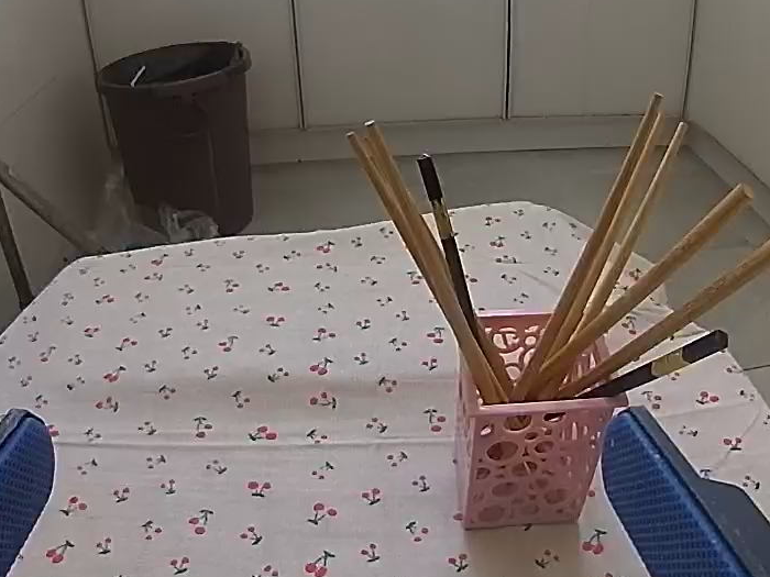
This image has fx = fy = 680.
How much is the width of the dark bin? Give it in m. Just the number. 0.216
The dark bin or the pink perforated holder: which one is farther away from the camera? dark bin
